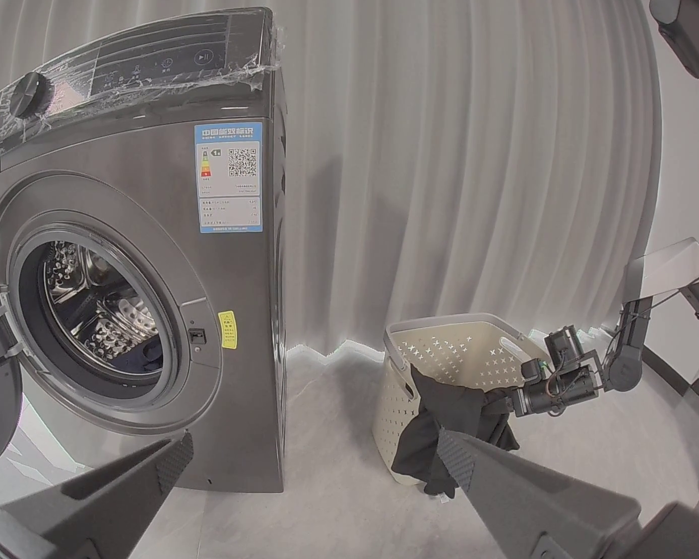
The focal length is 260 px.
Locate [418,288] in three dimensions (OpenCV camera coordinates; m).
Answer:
(0.264, 0.033, 1.000)

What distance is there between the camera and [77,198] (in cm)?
20.2

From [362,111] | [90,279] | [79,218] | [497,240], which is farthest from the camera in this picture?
[497,240]

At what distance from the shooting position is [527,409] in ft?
1.301

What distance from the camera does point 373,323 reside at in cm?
103.1

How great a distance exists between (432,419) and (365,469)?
0.345 meters

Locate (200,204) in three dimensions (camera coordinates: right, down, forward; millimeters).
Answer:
(-148, -80, 237)

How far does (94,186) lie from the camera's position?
20.1 cm

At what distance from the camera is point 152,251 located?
0.248 meters

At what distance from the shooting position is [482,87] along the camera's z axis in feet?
2.415

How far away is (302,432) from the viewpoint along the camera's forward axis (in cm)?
66.7

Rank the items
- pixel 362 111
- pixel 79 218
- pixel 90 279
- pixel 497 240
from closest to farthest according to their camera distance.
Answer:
pixel 79 218, pixel 90 279, pixel 362 111, pixel 497 240

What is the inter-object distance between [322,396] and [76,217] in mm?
803

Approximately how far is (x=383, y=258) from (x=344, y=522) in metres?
0.796

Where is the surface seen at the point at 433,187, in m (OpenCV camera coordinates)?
(0.296, -0.322, 0.889)

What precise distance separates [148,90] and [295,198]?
64.1 cm

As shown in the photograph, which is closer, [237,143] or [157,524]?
[237,143]

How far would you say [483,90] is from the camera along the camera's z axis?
0.744 m

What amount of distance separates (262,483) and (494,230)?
1089mm

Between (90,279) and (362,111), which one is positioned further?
(362,111)

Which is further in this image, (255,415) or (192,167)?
(255,415)

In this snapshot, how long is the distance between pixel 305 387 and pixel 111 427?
0.607 m

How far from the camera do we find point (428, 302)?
3.324 ft
